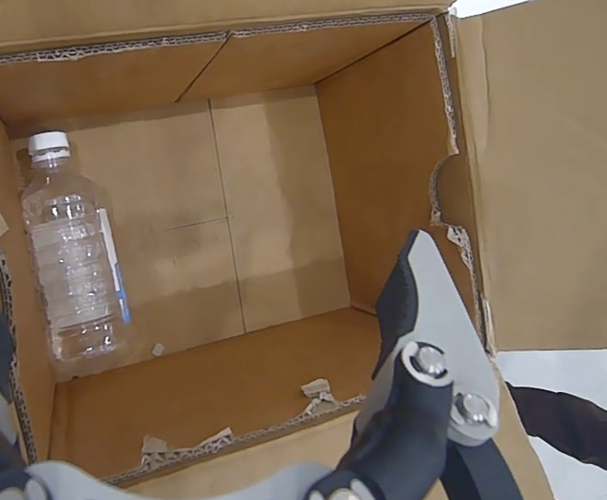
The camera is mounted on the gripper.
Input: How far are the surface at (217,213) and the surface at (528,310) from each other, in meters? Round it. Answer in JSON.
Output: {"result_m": 0.24}
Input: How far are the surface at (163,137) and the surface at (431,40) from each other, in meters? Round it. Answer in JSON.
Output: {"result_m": 0.22}
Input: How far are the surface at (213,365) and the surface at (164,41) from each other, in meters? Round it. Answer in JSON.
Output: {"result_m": 0.25}
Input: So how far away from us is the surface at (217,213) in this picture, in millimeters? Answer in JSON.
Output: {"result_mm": 399}
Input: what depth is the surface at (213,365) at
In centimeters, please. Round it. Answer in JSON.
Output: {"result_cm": 36}
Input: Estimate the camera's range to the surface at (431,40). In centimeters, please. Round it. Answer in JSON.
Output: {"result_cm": 31}
